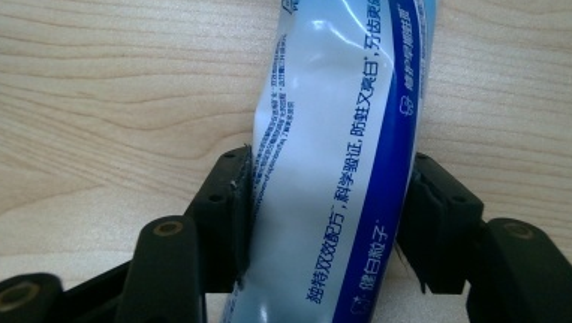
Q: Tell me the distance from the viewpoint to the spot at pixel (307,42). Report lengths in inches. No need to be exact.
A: ~3 in
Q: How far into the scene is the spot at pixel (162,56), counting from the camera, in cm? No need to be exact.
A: ~11 cm
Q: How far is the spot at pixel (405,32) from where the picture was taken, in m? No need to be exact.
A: ~0.07 m
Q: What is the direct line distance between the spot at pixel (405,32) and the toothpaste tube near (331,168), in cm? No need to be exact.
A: ~3 cm
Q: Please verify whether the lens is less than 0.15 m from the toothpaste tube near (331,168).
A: yep
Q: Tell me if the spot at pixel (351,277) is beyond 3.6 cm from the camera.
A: yep
